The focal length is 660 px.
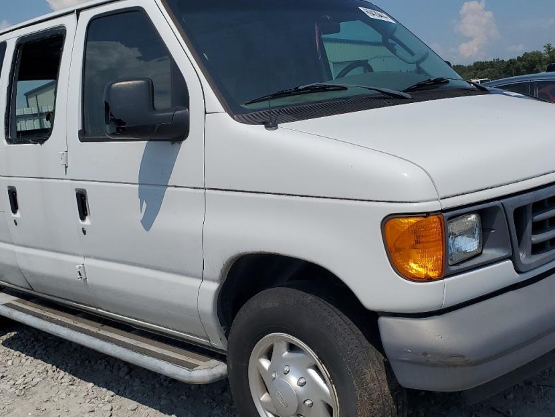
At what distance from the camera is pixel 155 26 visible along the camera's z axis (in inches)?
130

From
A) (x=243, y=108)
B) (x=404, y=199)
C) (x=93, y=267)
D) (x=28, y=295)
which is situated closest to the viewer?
(x=404, y=199)

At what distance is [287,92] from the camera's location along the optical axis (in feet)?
10.2

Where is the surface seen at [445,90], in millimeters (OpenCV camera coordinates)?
(893, -631, 3542)

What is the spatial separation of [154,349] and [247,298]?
2.14 feet

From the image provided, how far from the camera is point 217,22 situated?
332 centimetres

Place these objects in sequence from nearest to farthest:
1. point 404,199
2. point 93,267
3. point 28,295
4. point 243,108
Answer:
1. point 404,199
2. point 243,108
3. point 93,267
4. point 28,295

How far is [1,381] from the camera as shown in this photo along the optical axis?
15.1 feet

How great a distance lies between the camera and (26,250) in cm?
435

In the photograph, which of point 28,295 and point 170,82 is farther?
point 28,295

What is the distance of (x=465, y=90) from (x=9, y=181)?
114 inches

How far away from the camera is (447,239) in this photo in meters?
2.38

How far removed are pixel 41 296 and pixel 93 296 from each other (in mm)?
837

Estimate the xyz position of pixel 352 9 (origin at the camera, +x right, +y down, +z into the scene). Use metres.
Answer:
(0.45, -1.21, 4.03)

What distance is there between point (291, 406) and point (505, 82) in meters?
7.12

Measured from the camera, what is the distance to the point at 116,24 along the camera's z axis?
11.8 feet

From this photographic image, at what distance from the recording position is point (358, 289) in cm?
251

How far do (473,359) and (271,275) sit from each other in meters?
1.11

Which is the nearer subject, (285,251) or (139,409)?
(285,251)

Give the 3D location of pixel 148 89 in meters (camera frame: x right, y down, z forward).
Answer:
(-0.58, -0.53, 2.98)

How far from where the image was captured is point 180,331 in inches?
135

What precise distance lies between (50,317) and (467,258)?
2926mm
